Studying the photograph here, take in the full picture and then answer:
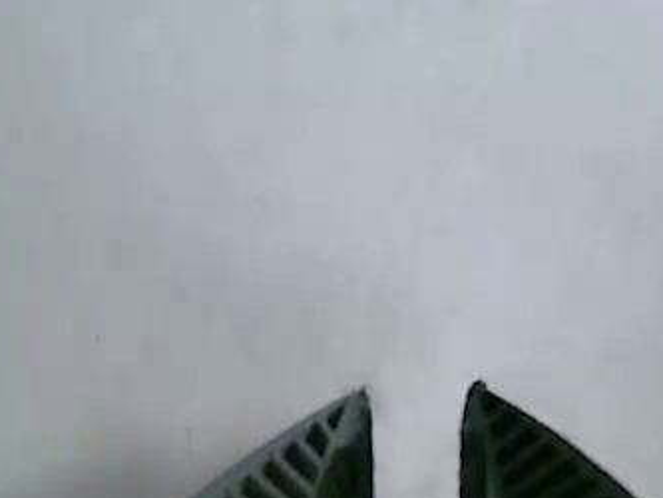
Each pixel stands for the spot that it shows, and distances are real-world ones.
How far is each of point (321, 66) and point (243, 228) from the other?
38mm

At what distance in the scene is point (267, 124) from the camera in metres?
0.175

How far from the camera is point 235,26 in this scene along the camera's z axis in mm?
182

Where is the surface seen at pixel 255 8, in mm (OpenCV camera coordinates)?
(-15, -48, 184)

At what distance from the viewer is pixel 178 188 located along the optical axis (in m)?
0.170

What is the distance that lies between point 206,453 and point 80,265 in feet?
0.131

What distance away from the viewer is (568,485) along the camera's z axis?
0.329 feet

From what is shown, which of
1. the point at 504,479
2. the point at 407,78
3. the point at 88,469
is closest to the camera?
the point at 504,479

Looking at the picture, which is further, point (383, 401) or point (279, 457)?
point (383, 401)

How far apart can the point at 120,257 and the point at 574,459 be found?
0.092 metres

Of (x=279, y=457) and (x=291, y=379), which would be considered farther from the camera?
(x=291, y=379)

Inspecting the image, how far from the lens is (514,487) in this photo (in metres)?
0.102

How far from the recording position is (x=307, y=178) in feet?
0.565

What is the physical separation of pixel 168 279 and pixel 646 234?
0.092 m

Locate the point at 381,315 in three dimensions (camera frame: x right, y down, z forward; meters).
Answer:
(0.009, 0.012, 0.165)

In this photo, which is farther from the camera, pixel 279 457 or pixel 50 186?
pixel 50 186

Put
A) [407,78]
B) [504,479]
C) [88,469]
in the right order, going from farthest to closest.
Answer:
1. [407,78]
2. [88,469]
3. [504,479]

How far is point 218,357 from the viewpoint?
0.160 metres

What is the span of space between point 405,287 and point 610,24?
0.248 feet

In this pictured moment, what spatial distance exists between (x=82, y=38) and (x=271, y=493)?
4.22 inches

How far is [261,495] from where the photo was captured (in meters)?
0.108

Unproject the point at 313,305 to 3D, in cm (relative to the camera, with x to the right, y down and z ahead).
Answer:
(-0.3, 1.0, 16.4)

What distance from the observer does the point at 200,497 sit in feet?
0.352
